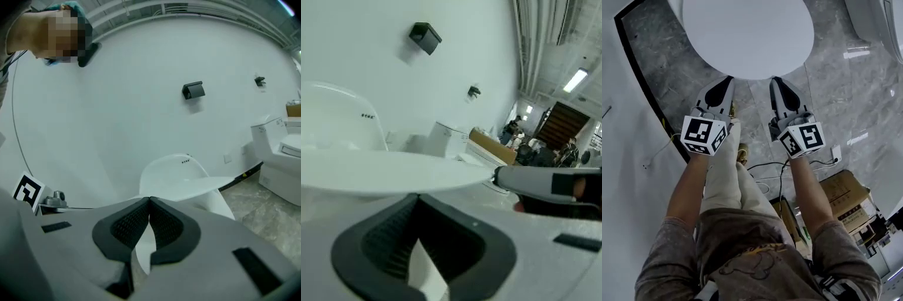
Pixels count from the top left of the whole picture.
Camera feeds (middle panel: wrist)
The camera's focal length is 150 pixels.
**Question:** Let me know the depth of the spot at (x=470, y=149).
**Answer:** Approximately 190.1 centimetres.

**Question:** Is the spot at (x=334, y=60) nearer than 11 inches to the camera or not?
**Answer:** No.

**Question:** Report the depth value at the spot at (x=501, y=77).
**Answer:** The spot at (x=501, y=77) sits about 255.9 centimetres away.

